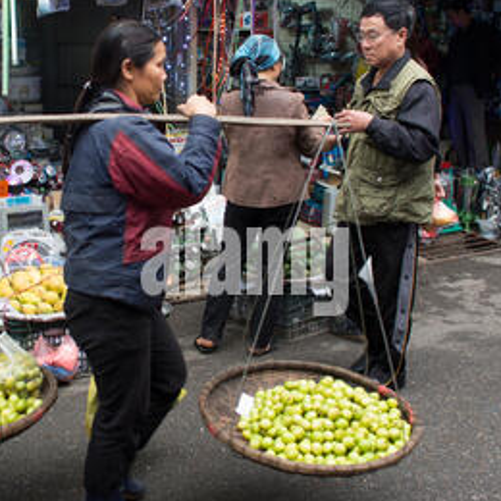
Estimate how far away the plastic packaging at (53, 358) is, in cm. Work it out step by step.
Opposite edges: (33, 355), (81, 355)
Actual size ≈ 24.9 cm
Size in pixels = 81 − 33 = 48 px
Focal length ≈ 770 px
Depth = focal length × actual size / size in pixels = 770 × 24.9 / 48 = 399.4 cm
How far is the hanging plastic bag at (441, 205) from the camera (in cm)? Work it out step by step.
Opposite edges: (439, 175), (431, 230)
Actual size ≈ 27.9 cm
Size in pixels = √((439 − 431)² + (230 − 175)²) = 56 px
Depth = focal length × actual size / size in pixels = 770 × 27.9 / 56 = 383.6 cm
